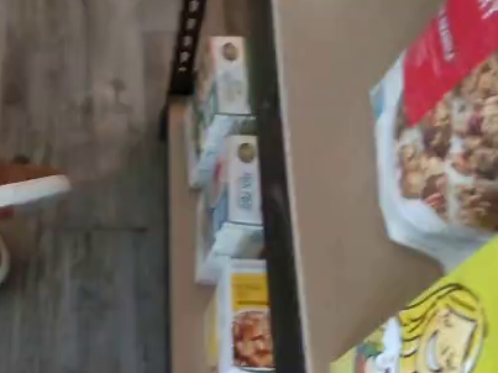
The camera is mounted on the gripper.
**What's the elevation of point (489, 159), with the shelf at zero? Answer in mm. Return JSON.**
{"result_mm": 79}

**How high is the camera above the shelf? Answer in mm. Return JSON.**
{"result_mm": 347}

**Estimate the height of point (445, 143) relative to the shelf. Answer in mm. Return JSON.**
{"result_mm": 64}

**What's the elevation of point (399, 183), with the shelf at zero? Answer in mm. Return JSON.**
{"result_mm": 26}

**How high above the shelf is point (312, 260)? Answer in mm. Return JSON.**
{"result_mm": 0}

